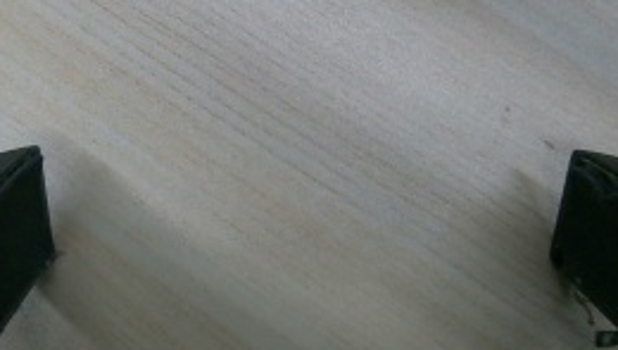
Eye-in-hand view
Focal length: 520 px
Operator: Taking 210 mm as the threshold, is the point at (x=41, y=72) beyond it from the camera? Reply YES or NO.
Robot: NO.
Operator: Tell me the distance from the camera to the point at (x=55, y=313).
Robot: ~101 mm.
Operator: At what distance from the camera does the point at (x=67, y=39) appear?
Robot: ~105 mm.
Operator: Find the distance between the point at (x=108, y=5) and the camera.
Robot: ~107 mm.
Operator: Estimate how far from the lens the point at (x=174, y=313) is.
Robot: ~104 mm.
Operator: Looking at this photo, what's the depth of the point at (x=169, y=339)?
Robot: ~103 mm.
